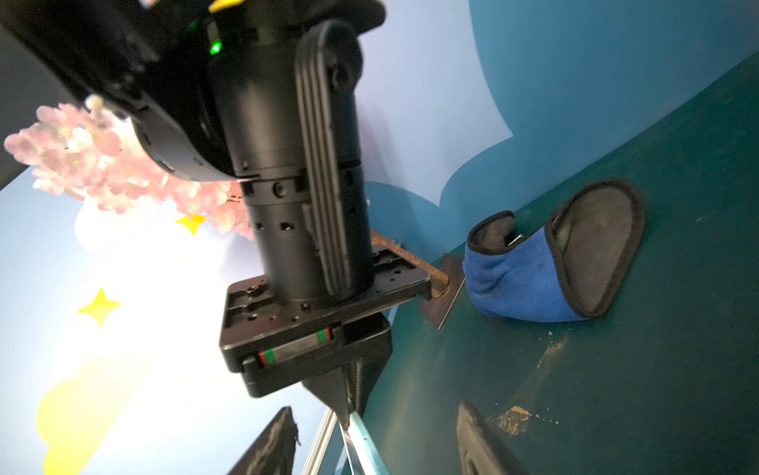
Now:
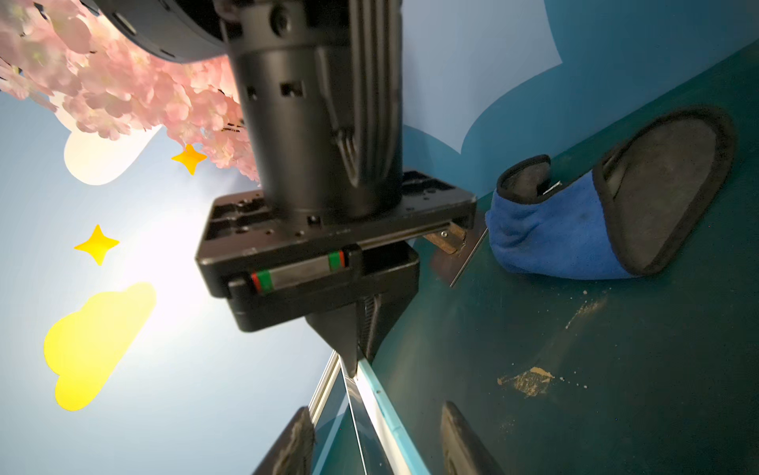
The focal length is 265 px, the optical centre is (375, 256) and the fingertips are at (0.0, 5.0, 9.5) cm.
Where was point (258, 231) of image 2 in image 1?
[264, 317]
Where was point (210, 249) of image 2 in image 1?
[229, 336]
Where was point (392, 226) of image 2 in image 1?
[365, 306]
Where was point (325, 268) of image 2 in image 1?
[315, 342]
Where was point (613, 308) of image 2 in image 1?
[573, 347]
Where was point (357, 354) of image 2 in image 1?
[348, 408]
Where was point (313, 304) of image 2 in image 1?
[307, 371]
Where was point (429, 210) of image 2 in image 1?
[393, 291]
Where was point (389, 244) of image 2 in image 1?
[366, 317]
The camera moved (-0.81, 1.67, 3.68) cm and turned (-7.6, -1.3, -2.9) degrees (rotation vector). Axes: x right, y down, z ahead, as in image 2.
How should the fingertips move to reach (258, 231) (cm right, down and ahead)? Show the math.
Match in image 1: (264, 317)
Lens distortion: small, but non-square pixels can throw off triangulation
Depth ≈ 8.7 cm
Right of the camera = (x − centre x) × depth / focal length = (258 − 375) × 8.7 / 265 = -3.8 cm
Down from the camera = (y − centre y) × depth / focal length = (231 − 256) × 8.7 / 265 = -0.8 cm
Offset = (right, down, depth) − fingertips = (-3.8, -0.8, 8.7) − (0.0, 5.0, 9.5) = (-3.8, -5.8, -0.8) cm
If I closed now, would that point be between the fingertips? no
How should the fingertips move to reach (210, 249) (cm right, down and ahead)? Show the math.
Match in image 1: (229, 336)
Lens distortion: small, but non-square pixels can throw off triangulation
Depth ≈ 7.8 cm
Right of the camera = (x − centre x) × depth / focal length = (210 − 375) × 7.8 / 265 = -4.9 cm
Down from the camera = (y − centre y) × depth / focal length = (249 − 256) × 7.8 / 265 = -0.2 cm
Offset = (right, down, depth) − fingertips = (-4.9, -0.2, 7.8) − (0.0, 5.0, 9.5) = (-4.9, -5.2, -1.7) cm
If I closed now, would that point be between the fingertips? no
